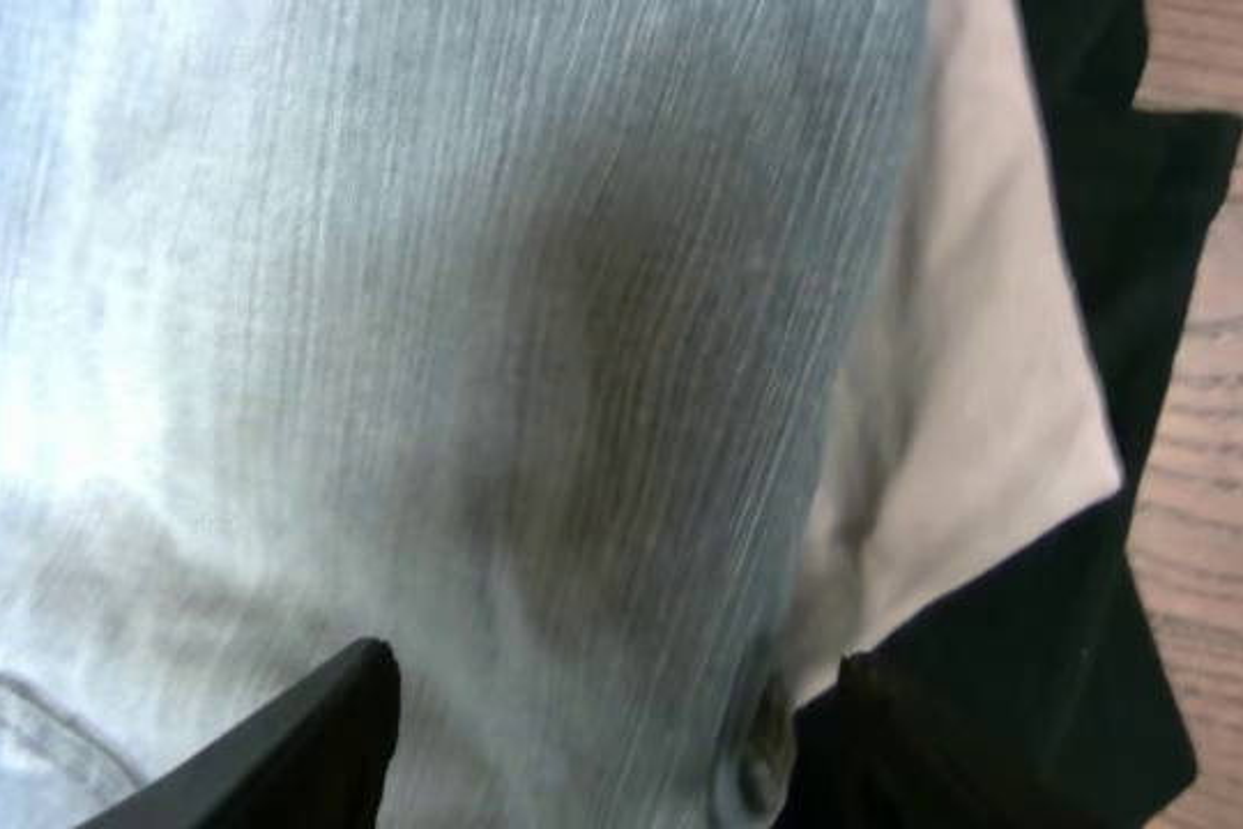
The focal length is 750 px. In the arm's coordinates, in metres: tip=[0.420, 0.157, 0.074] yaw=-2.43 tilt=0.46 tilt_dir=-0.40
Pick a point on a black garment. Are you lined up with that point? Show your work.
Black garment: pixel (1030, 648)
Going straight down, the gripper lands at: (652, 618)
Error right in the picture ≈ 0.065 m
Error up in the picture ≈ -0.009 m
Picture right, in the arm's axes = (cos(yaw), sin(yaw)) = (cos(-2.43), sin(-2.43)) = (-0.757, -0.653)
Picture up, in the arm's axes = (-sin(yaw), cos(yaw)) = (0.653, -0.757)
Move = error right × picture right + error up × picture up = 0.065 × (-0.757, -0.653) + (-0.009) × (0.653, -0.757) = (-0.055, -0.036) m
Target = tip + move = (0.420, 0.157) + (-0.055, -0.036) = (0.365, 0.121) m
Distance to move = √((-0.055)² + (-0.036)²) = 0.066 m
Lined up (within 0.02 m)? 0.066 ≥ 0.02, so no
